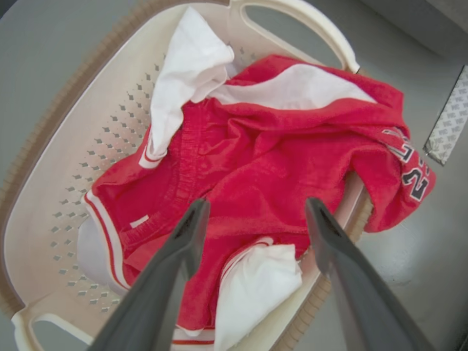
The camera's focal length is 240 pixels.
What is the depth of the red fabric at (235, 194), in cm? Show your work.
Actual size ≈ 28.0 cm
Opposite edges: (123, 256), (402, 103)
Size in the image = √((402 - 123)² + (256 - 103)²) = 318 px
Distance = focal length × actual size / size in the image = 240 × 28.0 / 318 = 21.1 cm
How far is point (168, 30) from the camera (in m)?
0.210
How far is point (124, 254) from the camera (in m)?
0.238
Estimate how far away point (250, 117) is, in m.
0.203
